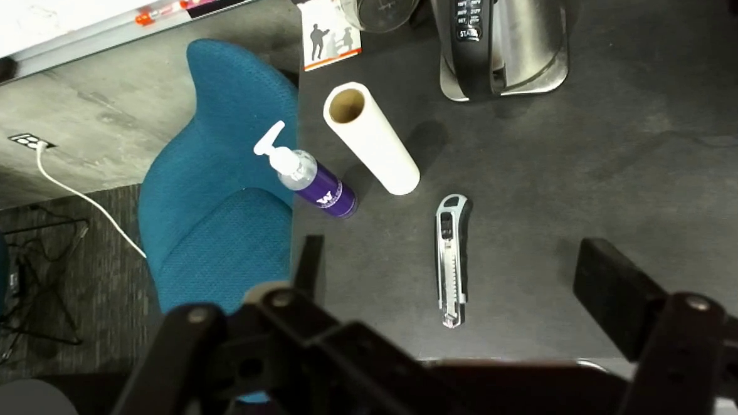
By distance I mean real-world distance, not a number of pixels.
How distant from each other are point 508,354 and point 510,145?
0.262 m

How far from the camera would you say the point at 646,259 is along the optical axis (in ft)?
1.662

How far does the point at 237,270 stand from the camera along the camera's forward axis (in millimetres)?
1245

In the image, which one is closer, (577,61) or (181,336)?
(181,336)

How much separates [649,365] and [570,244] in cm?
49.1

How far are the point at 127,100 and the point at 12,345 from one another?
1.444 m

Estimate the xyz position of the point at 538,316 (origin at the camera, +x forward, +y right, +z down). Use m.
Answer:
(0.531, 0.194, 0.125)

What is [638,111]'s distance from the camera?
557mm

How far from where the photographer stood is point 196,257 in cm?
129.6

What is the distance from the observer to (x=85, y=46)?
3.740ft

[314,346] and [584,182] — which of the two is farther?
[584,182]

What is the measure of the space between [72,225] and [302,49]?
1941 millimetres

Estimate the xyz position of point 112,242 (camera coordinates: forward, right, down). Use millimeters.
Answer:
(2060, -1152, 159)

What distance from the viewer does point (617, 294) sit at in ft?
0.443

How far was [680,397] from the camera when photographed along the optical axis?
0.077 m

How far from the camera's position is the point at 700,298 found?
4.54 inches

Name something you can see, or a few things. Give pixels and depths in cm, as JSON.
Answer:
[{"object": "white paper roll", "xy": [377, 145], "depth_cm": 50.9}, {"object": "steel kettle", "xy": [531, 31], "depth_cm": 52.9}, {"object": "purple-labelled pump bottle", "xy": [324, 189], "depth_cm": 57.7}]

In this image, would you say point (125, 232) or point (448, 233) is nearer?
point (448, 233)
